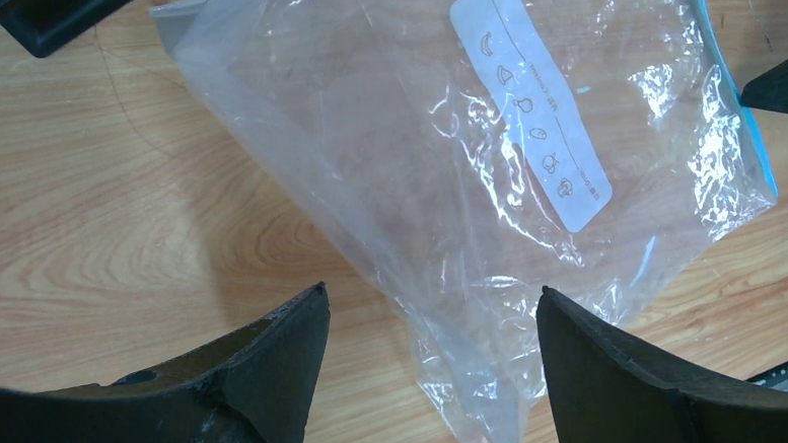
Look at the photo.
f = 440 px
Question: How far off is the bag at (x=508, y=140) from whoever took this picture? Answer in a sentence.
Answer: The bag lies at roughly 0.212 m from the camera.

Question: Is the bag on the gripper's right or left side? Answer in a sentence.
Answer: The side of the gripper that the bag is on is the right.

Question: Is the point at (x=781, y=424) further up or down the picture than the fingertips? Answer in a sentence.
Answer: The point at (x=781, y=424) is further down in the picture.

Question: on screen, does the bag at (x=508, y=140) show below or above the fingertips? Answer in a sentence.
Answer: In the image, the bag at (x=508, y=140) is above the fingertips.

